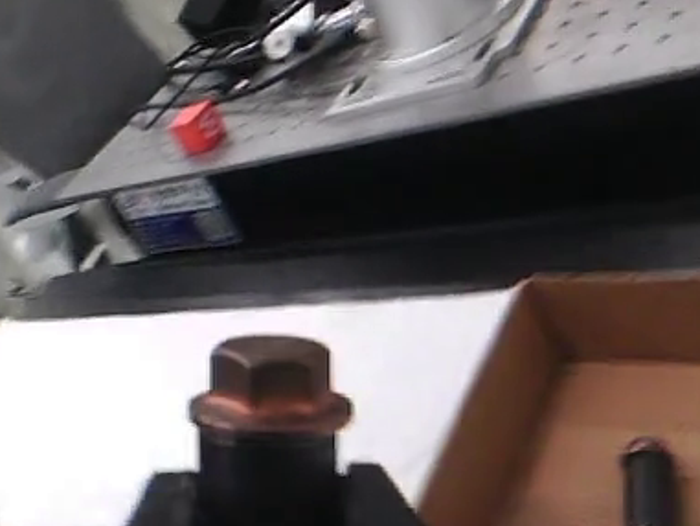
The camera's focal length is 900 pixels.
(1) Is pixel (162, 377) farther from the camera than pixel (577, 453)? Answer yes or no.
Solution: yes
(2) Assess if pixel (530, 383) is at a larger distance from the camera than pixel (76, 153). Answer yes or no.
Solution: no
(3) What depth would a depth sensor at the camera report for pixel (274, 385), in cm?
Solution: 10.4
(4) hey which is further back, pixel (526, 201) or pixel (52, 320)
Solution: pixel (52, 320)
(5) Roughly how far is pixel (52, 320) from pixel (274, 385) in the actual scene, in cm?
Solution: 69.4
